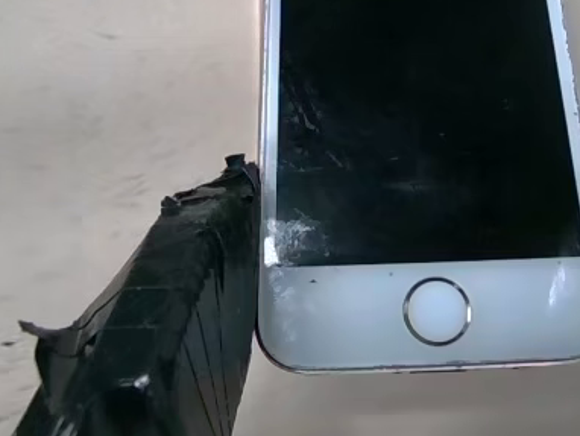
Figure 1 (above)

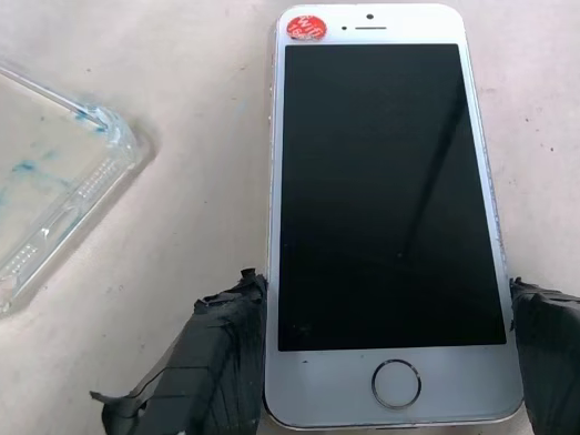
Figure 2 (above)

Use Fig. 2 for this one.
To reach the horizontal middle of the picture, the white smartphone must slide left.
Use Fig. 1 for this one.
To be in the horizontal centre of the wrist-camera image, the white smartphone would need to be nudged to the left.
